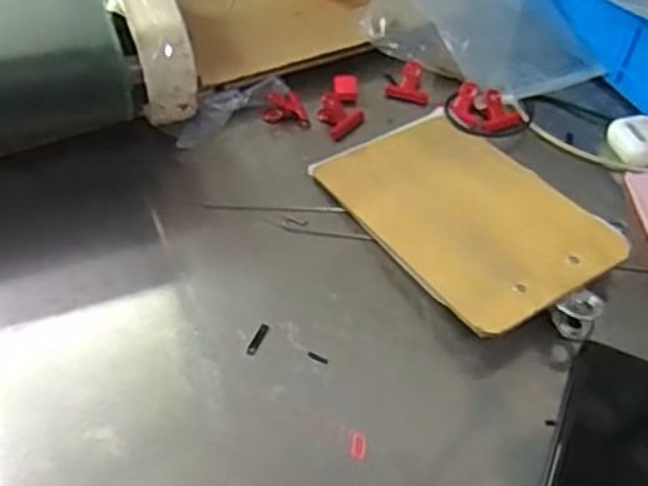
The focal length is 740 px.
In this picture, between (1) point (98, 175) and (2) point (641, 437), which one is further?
(1) point (98, 175)

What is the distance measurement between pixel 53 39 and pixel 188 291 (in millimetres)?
199

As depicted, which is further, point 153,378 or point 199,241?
point 199,241

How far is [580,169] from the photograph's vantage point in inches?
24.28

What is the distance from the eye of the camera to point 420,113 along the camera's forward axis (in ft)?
2.119

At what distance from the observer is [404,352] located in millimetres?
485

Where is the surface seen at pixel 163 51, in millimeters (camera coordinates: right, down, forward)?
(-112, -134, 520)

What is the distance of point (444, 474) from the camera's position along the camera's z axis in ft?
1.418

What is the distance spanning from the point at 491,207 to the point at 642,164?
6.18 inches

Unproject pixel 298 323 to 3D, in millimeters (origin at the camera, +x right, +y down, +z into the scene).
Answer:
(-17, 54, 494)

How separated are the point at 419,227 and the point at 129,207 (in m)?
0.241

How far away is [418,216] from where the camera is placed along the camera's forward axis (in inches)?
21.40

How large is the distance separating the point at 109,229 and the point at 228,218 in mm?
114

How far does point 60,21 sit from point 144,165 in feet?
0.431

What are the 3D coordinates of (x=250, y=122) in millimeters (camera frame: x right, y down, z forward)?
(-64, -104, 637)

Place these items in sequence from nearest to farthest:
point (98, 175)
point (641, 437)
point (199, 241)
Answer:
1. point (641, 437)
2. point (199, 241)
3. point (98, 175)

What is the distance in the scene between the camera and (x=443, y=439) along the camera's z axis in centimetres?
44.7

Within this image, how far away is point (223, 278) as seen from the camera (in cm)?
51.4

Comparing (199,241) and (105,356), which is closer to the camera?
(105,356)

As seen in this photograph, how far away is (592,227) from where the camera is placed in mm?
528

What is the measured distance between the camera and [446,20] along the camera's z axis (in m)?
0.691

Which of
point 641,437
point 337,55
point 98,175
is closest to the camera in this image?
point 641,437

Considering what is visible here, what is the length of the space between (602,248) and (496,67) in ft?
0.759
